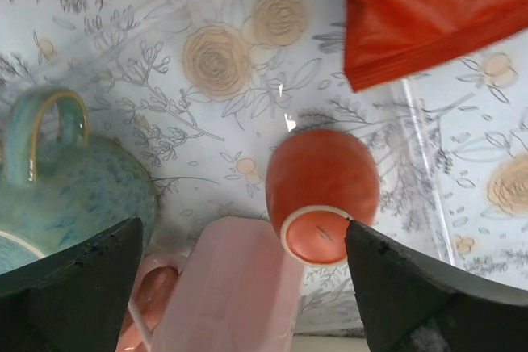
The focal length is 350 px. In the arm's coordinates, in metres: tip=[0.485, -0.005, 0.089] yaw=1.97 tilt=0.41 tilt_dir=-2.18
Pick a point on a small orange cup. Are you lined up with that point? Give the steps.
Small orange cup: at (321, 173)
Going straight down, the gripper lands at: (266, 157)
Error right in the picture ≈ 0.031 m
Error up in the picture ≈ 0.010 m (measured parallel to the ground, though from here the point appears below the landing spot)
Picture right, in the arm's axes = (cos(yaw), sin(yaw)) = (cos(1.97), sin(1.97)) = (-0.389, 0.921)
Picture up, in the arm's axes = (-sin(yaw), cos(yaw)) = (-0.921, -0.389)
Move = error right × picture right + error up × picture up = 0.031 × (-0.389, 0.921) + 0.010 × (-0.921, -0.389) = (-0.021, 0.025) m
Target = tip + move = (0.485, -0.005) + (-0.021, 0.025) = (0.464, 0.020) m
Length of the move = √((-0.021)² + 0.025²) = 0.033 m
Lined up (within 0.02 m)? 0.033 ≥ 0.02, so no
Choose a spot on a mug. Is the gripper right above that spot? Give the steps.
Mug: at (69, 186)
Going straight down, the gripper lands at: (266, 157)
Error right in the picture ≈ -0.098 m
Error up in the picture ≈ -0.005 m
Picture right, in the arm's axes = (cos(yaw), sin(yaw)) = (cos(1.97), sin(1.97)) = (-0.389, 0.921)
Picture up, in the arm's axes = (-sin(yaw), cos(yaw)) = (-0.921, -0.389)
Move = error right × picture right + error up × picture up = -0.098 × (-0.389, 0.921) + (-0.005) × (-0.921, -0.389) = (0.043, -0.088) m
Target = tip + move = (0.485, -0.005) + (0.043, -0.088) = (0.528, -0.093) m
Length of the move = √(0.043² + (-0.088)²) = 0.098 m
Lined up (within 0.02 m)? 0.098 ≥ 0.02, so no
